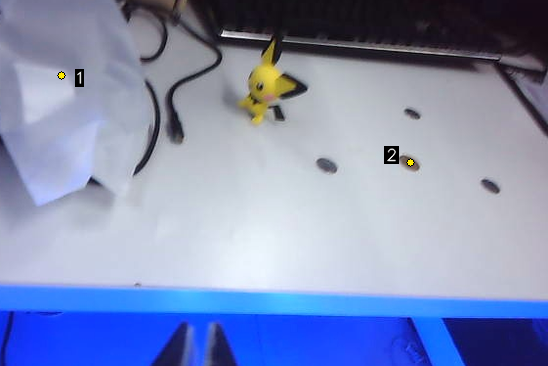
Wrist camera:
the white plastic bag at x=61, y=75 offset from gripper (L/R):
12.7 cm to the left
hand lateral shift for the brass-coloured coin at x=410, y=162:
16.6 cm to the right
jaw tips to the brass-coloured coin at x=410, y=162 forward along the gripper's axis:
30.4 cm
